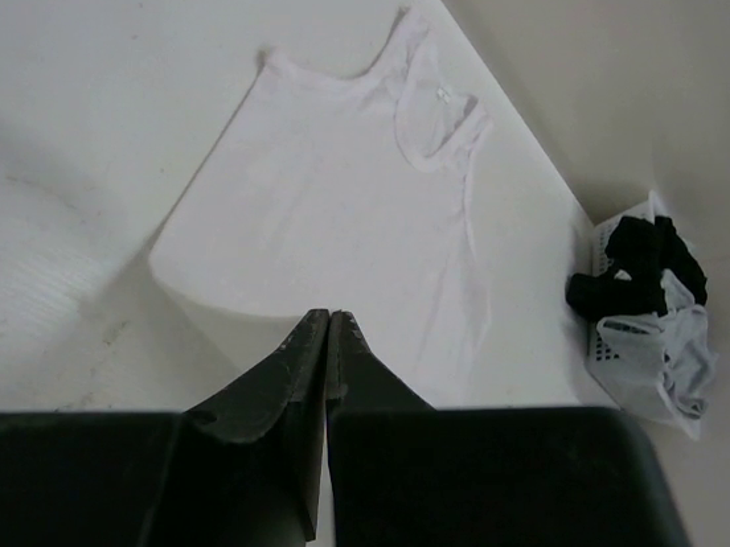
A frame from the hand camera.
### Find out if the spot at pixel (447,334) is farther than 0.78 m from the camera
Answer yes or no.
No

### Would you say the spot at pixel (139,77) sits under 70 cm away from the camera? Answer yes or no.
Yes

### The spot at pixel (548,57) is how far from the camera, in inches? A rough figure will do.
27 in

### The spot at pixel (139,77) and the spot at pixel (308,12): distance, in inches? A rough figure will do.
7 in

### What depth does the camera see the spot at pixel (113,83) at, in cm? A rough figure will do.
30 cm

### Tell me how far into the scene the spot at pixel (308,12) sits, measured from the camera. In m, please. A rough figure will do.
0.44 m

